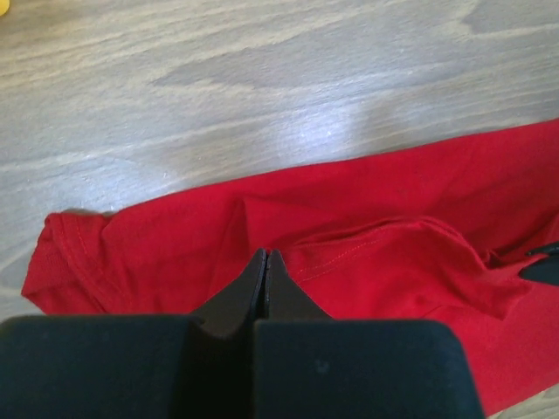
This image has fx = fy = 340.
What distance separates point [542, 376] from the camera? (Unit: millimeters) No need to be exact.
Roughly 247 mm.
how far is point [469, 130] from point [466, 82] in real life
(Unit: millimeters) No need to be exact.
Close to 30 mm.
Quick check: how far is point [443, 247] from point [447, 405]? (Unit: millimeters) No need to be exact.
Straight line: 190 mm.
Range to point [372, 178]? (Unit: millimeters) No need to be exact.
204 mm or so.
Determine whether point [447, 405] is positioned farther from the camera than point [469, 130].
No.
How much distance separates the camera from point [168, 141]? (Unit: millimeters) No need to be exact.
Its depth is about 182 mm.
